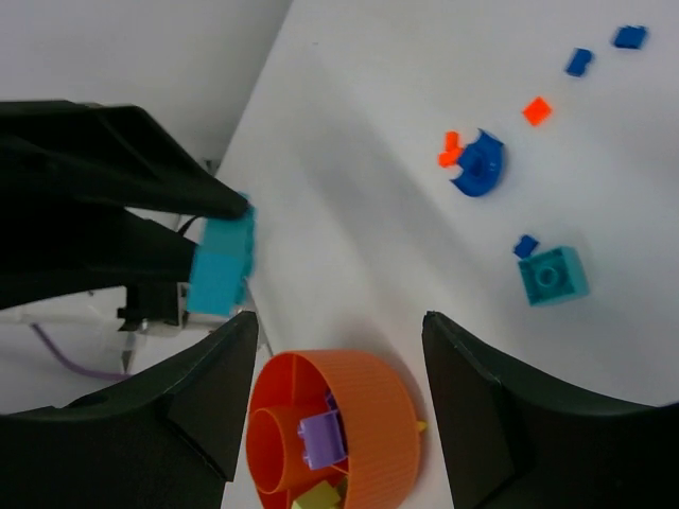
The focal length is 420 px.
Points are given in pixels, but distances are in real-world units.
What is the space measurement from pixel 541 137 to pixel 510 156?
25mm

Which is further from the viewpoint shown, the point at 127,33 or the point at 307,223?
the point at 127,33

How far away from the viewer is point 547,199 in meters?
0.291

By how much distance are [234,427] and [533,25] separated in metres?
0.343

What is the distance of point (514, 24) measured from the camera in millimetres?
324

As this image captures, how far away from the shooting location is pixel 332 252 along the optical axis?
1.545 feet

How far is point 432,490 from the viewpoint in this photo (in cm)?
33.9

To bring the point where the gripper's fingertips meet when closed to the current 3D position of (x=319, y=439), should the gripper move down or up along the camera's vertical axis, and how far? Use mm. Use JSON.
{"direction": "down", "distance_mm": 96}

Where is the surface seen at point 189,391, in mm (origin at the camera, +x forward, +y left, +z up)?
(84, 32, -27)

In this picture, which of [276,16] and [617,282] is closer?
[617,282]

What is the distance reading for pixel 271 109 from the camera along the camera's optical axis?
0.619 meters

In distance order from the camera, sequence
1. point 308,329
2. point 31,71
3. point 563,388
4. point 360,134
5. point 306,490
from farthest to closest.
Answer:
point 31,71 → point 308,329 → point 360,134 → point 306,490 → point 563,388

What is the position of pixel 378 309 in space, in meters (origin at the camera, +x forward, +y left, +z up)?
(0.408, -0.030, -0.048)

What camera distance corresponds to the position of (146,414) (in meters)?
0.067

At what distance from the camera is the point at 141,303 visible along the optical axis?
51.0 centimetres

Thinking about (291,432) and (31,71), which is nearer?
(291,432)

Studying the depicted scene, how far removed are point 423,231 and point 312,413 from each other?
7.11 inches

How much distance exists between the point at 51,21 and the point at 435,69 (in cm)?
55.5

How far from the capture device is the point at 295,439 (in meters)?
0.306

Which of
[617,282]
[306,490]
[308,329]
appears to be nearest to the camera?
[617,282]

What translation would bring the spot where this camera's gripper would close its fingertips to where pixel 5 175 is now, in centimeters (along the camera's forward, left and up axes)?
(0.1, 12.1, 5.2)

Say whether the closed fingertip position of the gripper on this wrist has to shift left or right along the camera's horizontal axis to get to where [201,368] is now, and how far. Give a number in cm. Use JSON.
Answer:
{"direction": "left", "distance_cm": 3.0}

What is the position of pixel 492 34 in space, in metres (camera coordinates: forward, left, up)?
(0.338, -0.119, 0.184)

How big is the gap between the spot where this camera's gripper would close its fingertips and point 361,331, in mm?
278

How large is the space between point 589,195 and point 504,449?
0.245 m

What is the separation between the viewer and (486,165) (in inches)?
12.37
